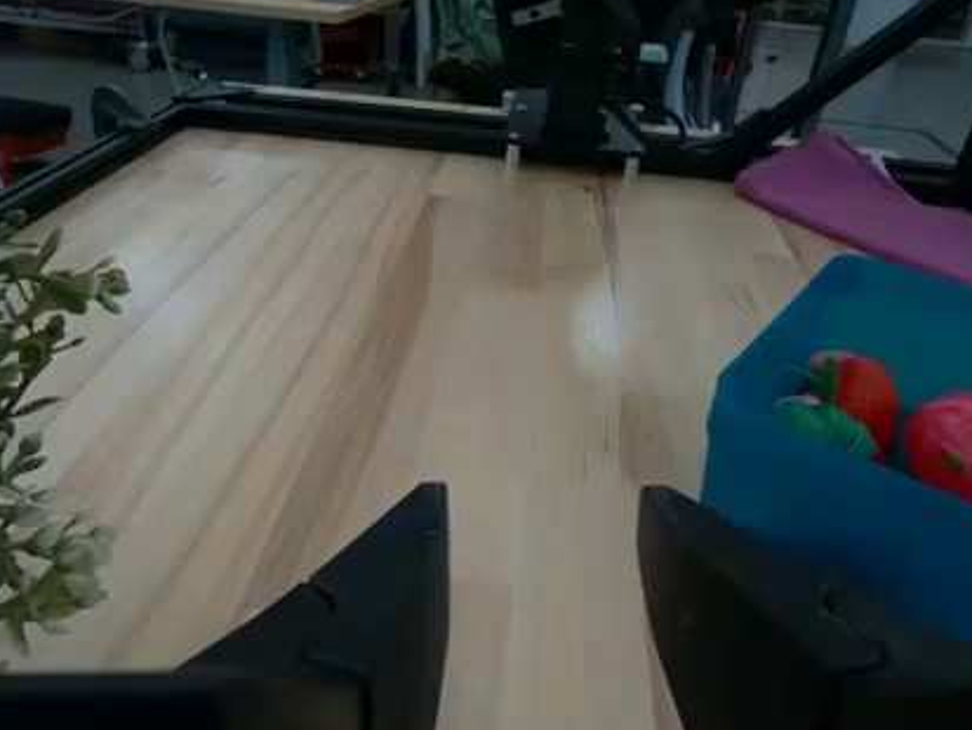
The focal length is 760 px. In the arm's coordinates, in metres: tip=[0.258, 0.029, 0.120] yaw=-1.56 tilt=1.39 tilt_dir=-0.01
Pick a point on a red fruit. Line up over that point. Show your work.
Red fruit: at (850, 377)
Spot straight below the gripper: below the picture
Gap right in the picture ≈ 0.145 m
Gap up in the picture ≈ 0.181 m
Picture right, in the arm's axes = (cos(yaw), sin(yaw)) = (cos(-1.56), sin(-1.56)) = (0.011, -1.000)
Picture up, in the arm's axes = (-sin(yaw), cos(yaw)) = (1.000, 0.011)
Move = gap right × picture right + gap up × picture up = 0.145 × (0.011, -1.000) + 0.181 × (1.000, 0.011) = (0.183, -0.143) m
New position = tip + move = (0.258, 0.029) + (0.183, -0.143) = (0.441, -0.114) m
Length of the move = √(0.183² + (-0.143)²) = 0.232 m
Lined up before the move (within 0.02 m)? 0.232 ≥ 0.02, so no
